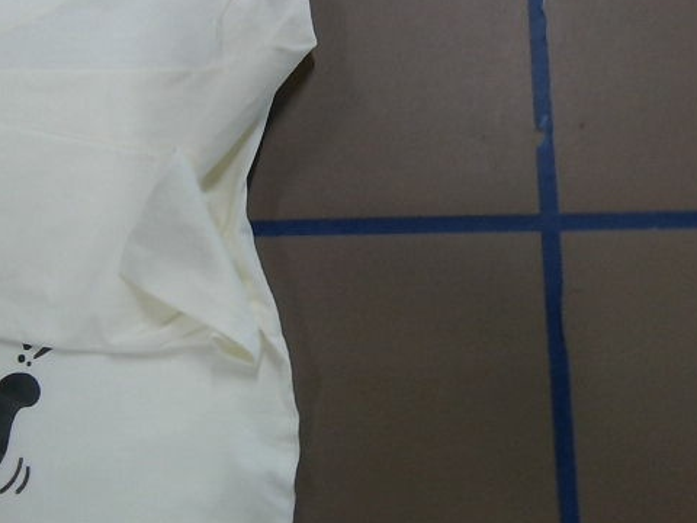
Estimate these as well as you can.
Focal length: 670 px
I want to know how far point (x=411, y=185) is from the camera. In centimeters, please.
38.7 cm.
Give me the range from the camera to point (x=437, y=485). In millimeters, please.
355 mm.
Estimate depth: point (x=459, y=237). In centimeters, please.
37.8 cm.
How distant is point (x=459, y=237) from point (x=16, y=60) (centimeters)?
31.1 cm.
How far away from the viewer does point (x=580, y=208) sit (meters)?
0.374 m.
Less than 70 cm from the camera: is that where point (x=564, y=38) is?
Yes.
